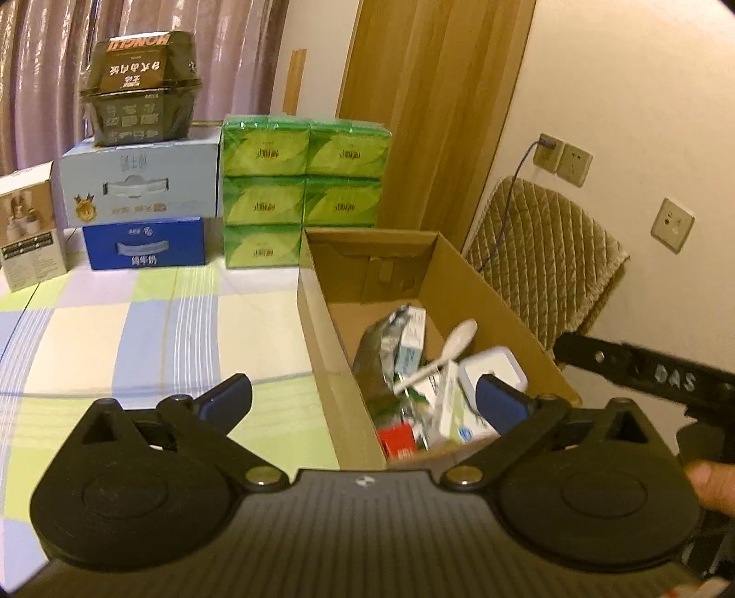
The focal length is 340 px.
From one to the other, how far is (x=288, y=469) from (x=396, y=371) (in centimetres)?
16.9

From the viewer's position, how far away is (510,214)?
2.756 ft

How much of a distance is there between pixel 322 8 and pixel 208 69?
650 mm

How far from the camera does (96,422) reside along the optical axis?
0.07 m

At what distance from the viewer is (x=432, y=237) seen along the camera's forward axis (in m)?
0.51

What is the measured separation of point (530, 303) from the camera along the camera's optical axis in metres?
0.78

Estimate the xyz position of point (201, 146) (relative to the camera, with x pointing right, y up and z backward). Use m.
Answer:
(-0.242, 0.219, -0.434)

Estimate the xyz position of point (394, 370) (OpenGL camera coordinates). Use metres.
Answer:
(0.035, -0.091, -0.402)

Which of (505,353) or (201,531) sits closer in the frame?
(201,531)

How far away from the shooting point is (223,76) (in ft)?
3.68

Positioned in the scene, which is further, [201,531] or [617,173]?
[617,173]

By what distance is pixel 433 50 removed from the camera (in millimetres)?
648

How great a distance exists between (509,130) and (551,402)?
0.99 m

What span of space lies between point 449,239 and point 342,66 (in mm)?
618

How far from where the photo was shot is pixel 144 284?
0.48 meters

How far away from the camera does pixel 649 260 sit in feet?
1.81

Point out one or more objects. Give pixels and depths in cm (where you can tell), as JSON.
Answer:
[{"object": "checked tablecloth", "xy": [138, 322], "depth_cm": 41.5}, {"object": "cardboard box", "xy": [321, 350]}, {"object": "crinkled silver foil pouch", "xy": [381, 350]}, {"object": "white rounded case", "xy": [496, 368]}, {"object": "white plastic spoon", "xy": [459, 339], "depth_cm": 41.4}]

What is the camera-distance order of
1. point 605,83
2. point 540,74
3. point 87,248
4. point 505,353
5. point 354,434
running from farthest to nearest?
point 540,74 → point 605,83 → point 87,248 → point 505,353 → point 354,434
